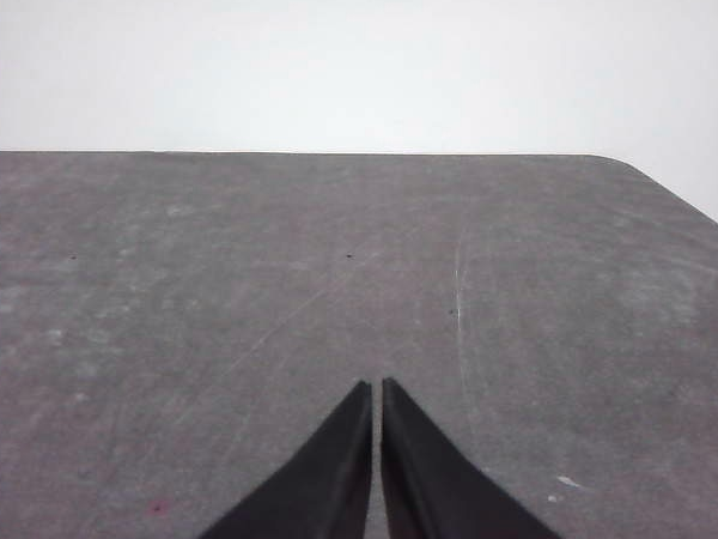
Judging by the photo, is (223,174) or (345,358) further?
(223,174)

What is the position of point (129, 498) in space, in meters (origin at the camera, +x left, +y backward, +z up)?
(0.105, -0.253, -0.105)

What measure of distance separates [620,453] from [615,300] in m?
0.162

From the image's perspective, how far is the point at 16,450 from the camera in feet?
0.906

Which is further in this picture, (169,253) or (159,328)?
(169,253)

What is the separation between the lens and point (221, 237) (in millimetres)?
493

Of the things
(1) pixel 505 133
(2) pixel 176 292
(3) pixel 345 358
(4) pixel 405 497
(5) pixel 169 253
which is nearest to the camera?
(4) pixel 405 497

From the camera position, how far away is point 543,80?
2.220ft

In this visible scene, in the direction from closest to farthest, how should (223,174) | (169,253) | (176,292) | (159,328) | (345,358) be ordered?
(345,358), (159,328), (176,292), (169,253), (223,174)

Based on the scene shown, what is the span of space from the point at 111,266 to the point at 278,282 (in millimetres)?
136

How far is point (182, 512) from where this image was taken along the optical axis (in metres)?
0.247

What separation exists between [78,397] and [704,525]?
1.069 feet

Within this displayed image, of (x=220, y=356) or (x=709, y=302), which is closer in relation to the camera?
(x=220, y=356)

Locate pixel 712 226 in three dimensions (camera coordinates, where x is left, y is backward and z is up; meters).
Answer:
(-0.353, -0.533, 0.042)

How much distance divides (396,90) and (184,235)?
337 millimetres

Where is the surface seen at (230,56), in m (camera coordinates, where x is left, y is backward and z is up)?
(0.154, -0.657, 0.255)

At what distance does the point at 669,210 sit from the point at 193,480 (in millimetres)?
539

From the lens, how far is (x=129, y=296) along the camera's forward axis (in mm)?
403

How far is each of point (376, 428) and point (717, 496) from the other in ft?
0.550

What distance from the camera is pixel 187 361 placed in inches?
13.37

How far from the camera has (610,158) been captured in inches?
28.75

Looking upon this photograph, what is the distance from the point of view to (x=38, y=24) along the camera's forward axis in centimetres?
63.6

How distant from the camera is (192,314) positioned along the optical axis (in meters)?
0.384
